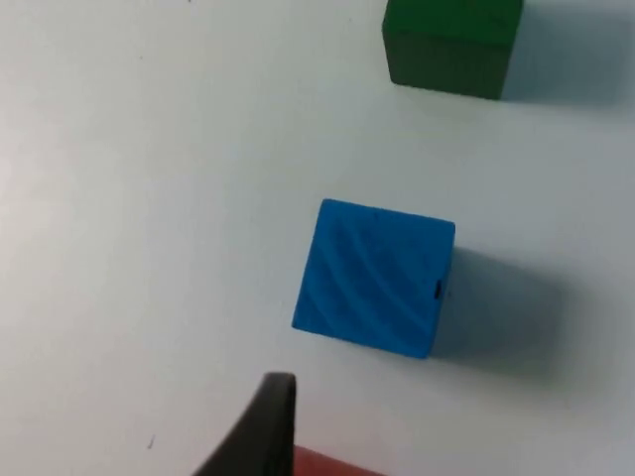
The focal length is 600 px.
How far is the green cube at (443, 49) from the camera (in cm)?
24.0
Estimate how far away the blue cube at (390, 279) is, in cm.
21.4
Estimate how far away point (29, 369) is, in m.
0.288
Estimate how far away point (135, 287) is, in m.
0.286
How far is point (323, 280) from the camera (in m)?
0.219
